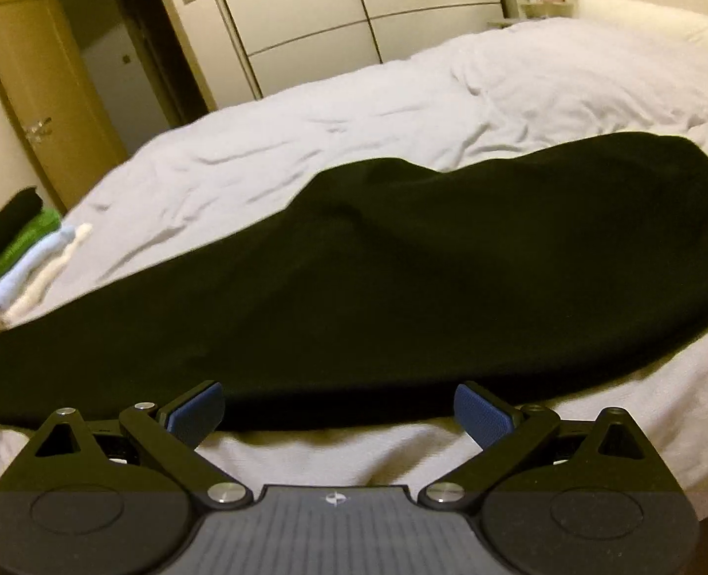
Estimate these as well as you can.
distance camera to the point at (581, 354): 16 centimetres.
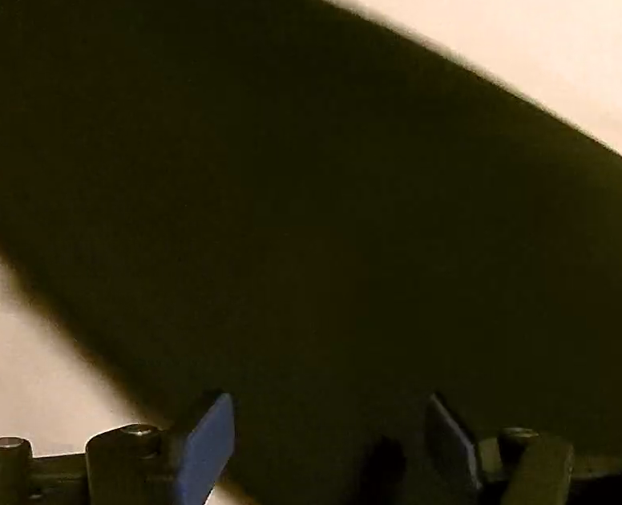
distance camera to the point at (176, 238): 21 centimetres.
